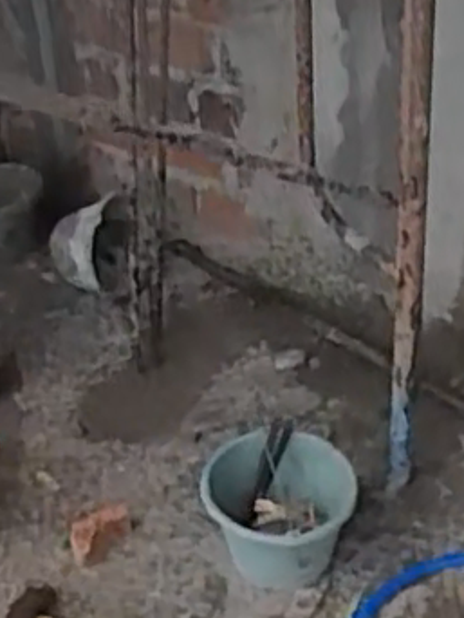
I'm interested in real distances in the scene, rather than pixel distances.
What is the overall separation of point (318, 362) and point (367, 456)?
25.3 cm

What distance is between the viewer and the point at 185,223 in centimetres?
244.7

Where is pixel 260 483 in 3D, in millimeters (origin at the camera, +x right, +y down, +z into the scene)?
(46, 283, 1724)

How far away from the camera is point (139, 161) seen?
2.292 m

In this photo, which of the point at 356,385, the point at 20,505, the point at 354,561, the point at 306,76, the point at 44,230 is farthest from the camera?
the point at 44,230

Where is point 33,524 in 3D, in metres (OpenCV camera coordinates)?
(-0.355, 0.383, 1.876)

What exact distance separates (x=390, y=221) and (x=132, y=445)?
688 mm

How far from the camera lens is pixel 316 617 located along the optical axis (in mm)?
1651

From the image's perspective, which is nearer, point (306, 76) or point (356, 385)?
point (306, 76)

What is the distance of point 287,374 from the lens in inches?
84.39

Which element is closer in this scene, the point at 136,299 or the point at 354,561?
the point at 354,561

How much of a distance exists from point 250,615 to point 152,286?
787 mm

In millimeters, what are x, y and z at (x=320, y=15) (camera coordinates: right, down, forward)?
(166, -552, 1950)

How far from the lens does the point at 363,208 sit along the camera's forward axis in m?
1.631

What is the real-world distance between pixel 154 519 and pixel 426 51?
90.0cm

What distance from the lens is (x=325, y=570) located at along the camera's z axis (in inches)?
67.63

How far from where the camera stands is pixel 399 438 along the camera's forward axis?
5.942 feet

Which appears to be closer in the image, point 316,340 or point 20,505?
point 20,505

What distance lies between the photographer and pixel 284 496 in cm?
171.1

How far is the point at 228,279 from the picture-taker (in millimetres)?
2448

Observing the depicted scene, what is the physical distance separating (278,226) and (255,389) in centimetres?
37.4

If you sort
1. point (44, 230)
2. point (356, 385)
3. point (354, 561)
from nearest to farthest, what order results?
point (354, 561)
point (356, 385)
point (44, 230)

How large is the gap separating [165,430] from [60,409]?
0.231 m
